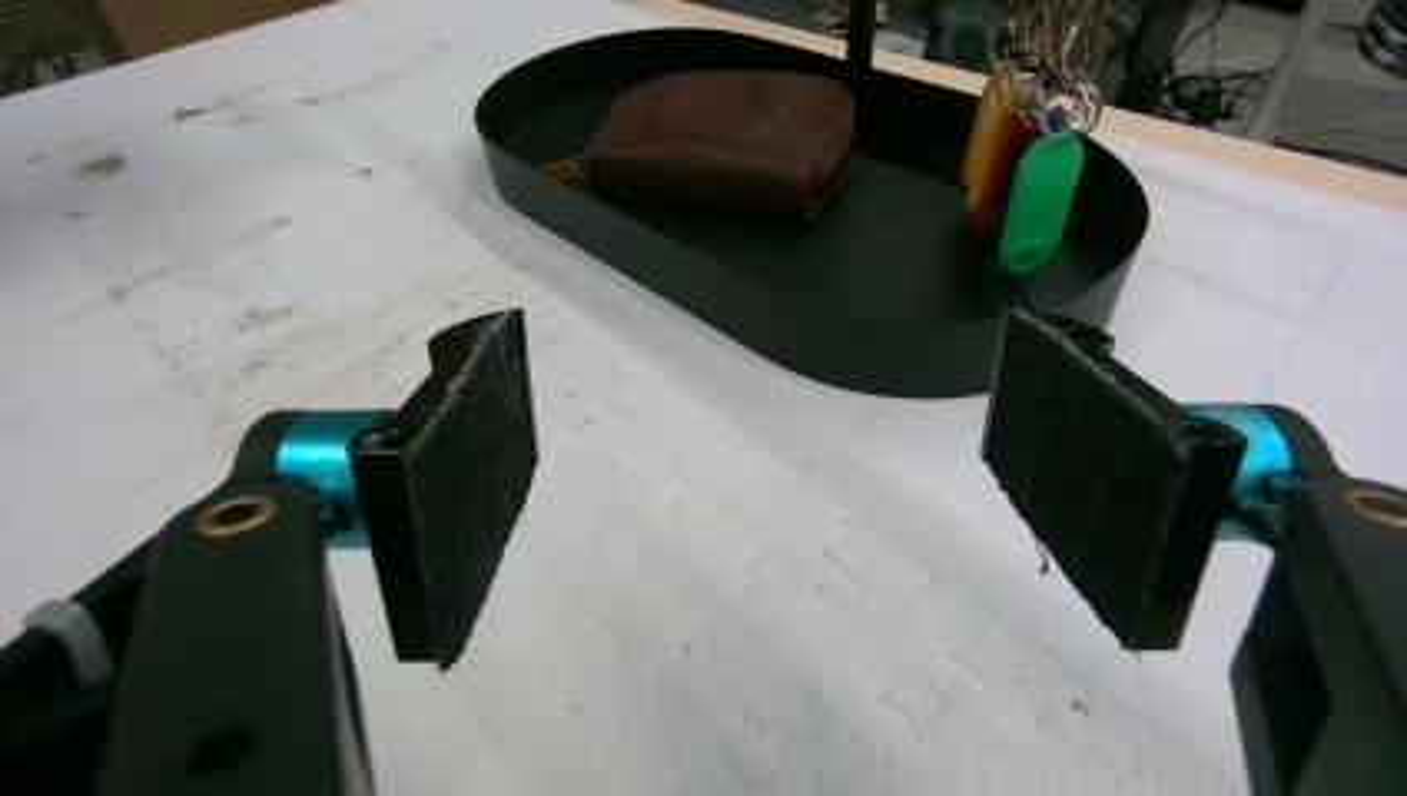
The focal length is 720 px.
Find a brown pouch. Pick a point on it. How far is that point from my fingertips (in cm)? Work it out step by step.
Where the fingertips would meet: at (759, 452), depth: about 11.2 cm
Brown pouch: at (725, 140), depth: about 28.9 cm
Ahead = object depth - fingertip depth = 28.9 - 11.2 = 17.7 cm
Right of the fingertips: about 0.1 cm
Down from the fingertips: about -11.2 cm
Distance = sqrt(ahead^2 + right^2 + down^2) = sqrt(17.7^2 + 0.1^2 + (-11.2)^2) = 20.9 cm
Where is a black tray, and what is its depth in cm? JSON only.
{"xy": [867, 293], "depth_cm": 25.6}
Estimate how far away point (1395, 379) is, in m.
0.21
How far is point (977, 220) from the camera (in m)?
0.26
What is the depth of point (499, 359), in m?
0.10
